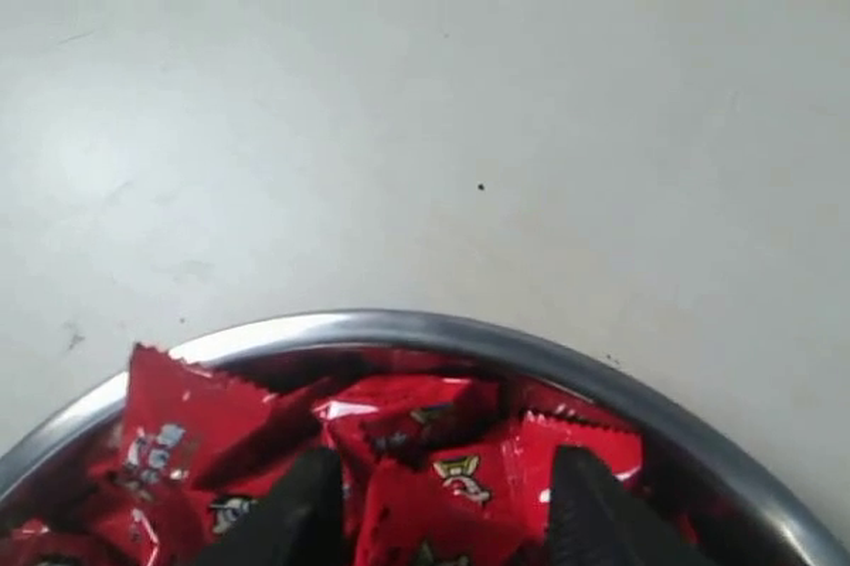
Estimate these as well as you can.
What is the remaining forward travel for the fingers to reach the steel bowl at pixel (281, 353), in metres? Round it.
Approximately 0.04 metres.

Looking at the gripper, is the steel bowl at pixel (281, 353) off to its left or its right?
I'd say left.

